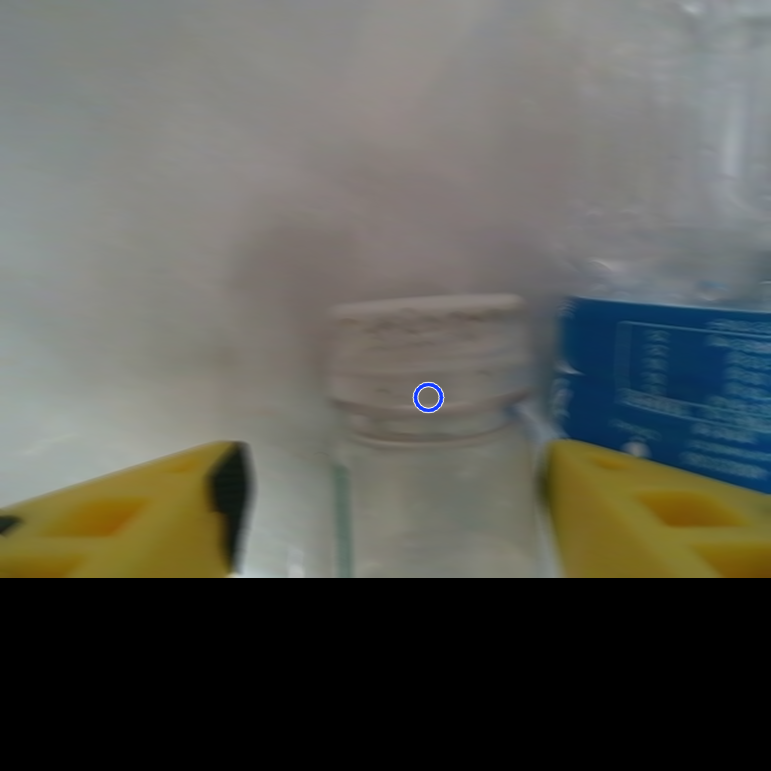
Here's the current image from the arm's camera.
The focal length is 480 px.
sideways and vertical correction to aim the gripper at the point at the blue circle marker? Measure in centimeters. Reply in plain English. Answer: Move 0.6 cm right and 2.0 cm up to align with the point at the blue circle marker.
